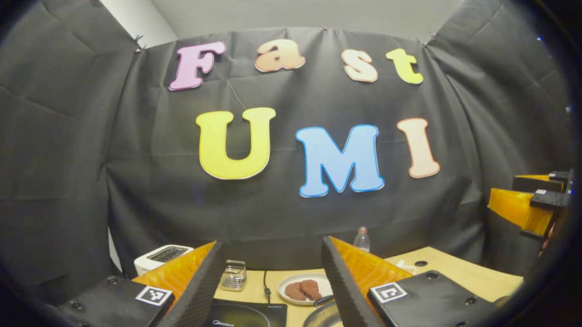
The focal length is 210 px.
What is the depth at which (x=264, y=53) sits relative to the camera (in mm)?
930

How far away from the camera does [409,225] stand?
0.753 m

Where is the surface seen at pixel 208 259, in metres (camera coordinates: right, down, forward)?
(-0.053, 0.074, 0.114)

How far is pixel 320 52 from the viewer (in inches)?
36.55

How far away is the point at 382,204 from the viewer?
76.7 centimetres

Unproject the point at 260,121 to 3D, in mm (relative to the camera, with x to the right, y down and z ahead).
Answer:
(-126, -199, 823)

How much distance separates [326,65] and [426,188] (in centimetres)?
82.7

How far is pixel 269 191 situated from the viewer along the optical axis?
782 millimetres

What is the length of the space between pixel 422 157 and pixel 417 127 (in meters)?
0.161

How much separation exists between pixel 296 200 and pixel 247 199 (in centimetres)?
19.4

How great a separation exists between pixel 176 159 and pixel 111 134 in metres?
0.443

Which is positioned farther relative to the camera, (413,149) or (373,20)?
(373,20)

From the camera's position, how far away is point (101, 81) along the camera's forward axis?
63.5 cm

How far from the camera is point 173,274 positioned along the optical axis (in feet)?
0.280

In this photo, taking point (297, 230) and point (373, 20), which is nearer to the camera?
point (297, 230)

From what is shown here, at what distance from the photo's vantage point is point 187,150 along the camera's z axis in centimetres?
77.3

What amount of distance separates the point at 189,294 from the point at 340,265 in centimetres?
8.6

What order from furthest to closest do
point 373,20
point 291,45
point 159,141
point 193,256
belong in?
point 373,20 > point 291,45 > point 159,141 > point 193,256

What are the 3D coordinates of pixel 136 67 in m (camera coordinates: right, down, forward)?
(-0.937, -0.670, 0.852)

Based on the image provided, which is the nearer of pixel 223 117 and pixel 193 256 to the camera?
pixel 193 256

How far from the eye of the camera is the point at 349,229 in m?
0.752

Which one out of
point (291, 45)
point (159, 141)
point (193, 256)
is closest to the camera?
point (193, 256)

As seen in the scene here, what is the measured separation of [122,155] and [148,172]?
0.193 meters
